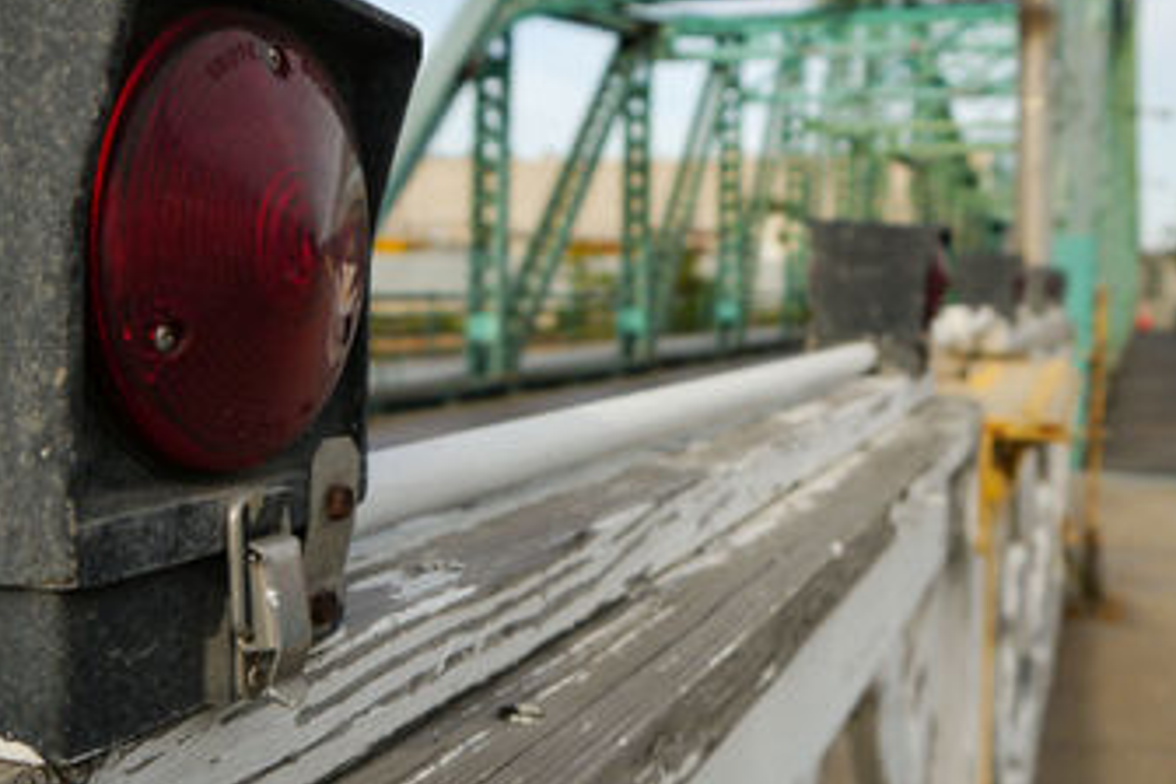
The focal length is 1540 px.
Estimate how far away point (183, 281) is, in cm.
34.1
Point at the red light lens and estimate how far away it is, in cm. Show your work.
Pixel: (225, 243)
Opposite edges: (218, 470), (232, 12)
Size in pixels = √((232 − 218)² + (470 − 12)²) = 458 px
True size ≈ 10.3 cm
Depth = focal length × true size / size in pixels = 1540 × 10.3 / 458 = 34.6 cm
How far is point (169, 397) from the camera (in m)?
0.34
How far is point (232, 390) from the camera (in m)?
0.35
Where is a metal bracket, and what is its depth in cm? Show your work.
Pixel: (292, 579)
Opposite edges: (250, 698), (341, 439)
Size in pixels = √((341 − 250)² + (698 − 439)²) = 275 px
True size ≈ 6.2 cm
Depth = focal length × true size / size in pixels = 1540 × 6.2 / 275 = 34.7 cm
